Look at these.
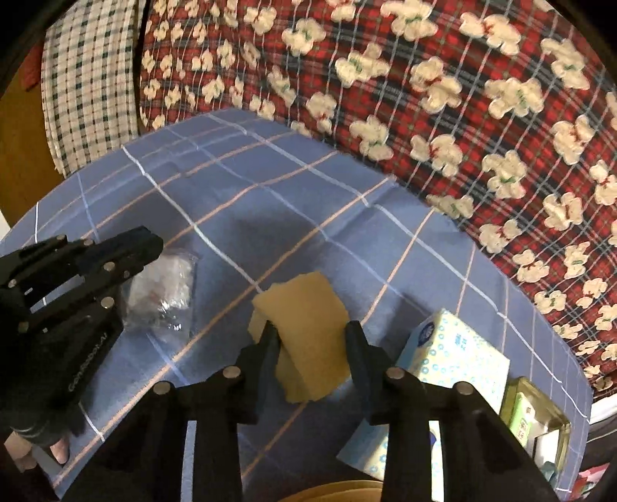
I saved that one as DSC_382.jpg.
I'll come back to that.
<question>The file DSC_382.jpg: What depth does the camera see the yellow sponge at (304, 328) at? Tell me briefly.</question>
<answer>Close to 114 mm.</answer>
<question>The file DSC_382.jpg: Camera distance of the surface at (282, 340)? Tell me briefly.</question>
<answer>Somewhere near 110 mm.</answer>
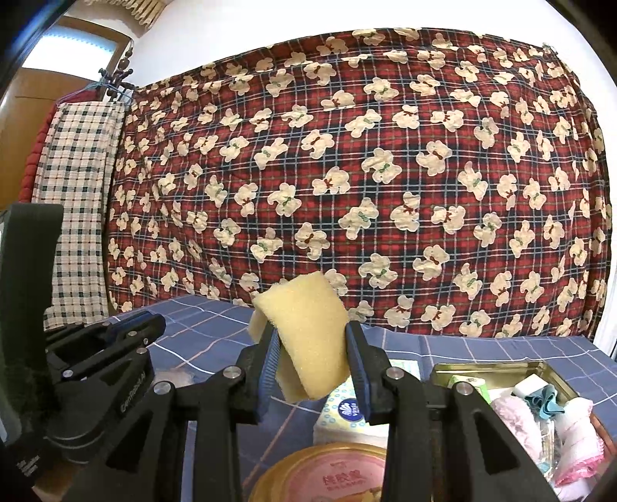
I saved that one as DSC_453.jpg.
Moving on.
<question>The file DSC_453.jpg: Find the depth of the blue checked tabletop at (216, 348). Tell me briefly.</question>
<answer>Roughly 347 mm from the viewpoint.</answer>
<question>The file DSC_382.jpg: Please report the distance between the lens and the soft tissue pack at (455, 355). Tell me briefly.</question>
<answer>That's 131 mm.</answer>
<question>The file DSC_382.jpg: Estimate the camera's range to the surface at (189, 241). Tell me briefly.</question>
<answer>Maybe 196 mm.</answer>
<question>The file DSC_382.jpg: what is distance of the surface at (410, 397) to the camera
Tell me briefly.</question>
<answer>The surface at (410, 397) sits about 63 mm away.</answer>
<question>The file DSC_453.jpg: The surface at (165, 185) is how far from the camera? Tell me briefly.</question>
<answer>Close to 567 mm.</answer>
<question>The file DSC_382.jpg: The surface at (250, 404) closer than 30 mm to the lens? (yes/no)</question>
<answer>no</answer>
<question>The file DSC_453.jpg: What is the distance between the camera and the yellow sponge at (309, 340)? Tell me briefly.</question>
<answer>Around 112 mm.</answer>
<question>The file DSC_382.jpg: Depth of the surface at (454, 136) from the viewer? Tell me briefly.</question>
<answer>I'd estimate 230 mm.</answer>
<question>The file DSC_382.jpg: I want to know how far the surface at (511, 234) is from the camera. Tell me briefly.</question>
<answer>Looks like 259 mm.</answer>
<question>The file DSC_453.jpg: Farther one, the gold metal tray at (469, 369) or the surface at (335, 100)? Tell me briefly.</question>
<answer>The surface at (335, 100) is the more distant one.</answer>
